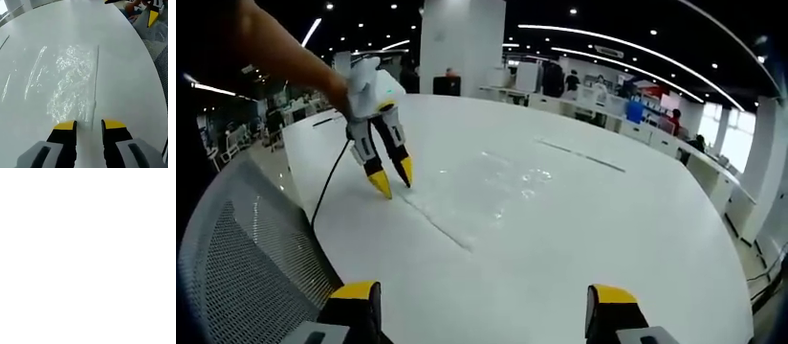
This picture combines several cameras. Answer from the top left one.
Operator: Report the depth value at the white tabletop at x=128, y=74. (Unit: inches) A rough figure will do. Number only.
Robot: 6
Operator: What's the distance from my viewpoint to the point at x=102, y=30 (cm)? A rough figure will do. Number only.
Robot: 22
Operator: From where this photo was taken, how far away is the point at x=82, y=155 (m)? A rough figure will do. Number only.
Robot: 0.11
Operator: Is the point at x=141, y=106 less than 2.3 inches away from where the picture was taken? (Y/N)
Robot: N.
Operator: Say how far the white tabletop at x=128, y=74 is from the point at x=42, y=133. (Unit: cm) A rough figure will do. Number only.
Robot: 19
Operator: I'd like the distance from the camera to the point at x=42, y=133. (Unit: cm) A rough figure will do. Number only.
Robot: 12
